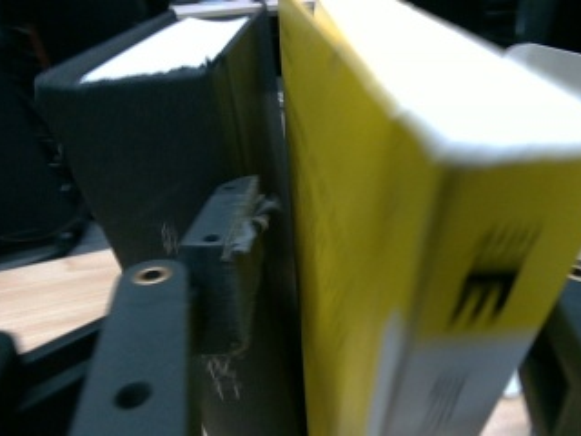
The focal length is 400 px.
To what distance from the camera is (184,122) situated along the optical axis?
86 millimetres

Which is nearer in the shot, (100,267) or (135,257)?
(135,257)

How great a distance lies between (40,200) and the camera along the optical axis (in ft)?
4.62

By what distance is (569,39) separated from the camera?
3.599ft

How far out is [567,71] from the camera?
23.2 centimetres

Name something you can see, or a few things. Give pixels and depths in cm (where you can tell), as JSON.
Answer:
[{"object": "dark book", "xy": [158, 153], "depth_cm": 9.0}, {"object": "yellow book", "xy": [440, 209]}]

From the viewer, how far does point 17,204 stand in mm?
1380

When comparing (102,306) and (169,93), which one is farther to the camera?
(102,306)

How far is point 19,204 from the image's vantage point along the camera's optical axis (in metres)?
1.38

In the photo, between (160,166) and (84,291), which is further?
(84,291)

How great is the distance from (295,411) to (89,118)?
0.413ft

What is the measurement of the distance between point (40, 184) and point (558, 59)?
153.1 centimetres

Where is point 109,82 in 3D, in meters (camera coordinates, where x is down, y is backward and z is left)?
(-0.027, -0.082, 0.036)

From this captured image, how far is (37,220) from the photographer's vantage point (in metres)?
1.43

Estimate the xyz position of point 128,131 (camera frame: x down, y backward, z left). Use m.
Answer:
(-0.019, -0.087, 0.035)

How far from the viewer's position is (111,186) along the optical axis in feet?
0.31

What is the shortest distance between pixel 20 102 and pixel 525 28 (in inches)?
62.18

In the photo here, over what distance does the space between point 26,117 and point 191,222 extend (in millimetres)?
1467
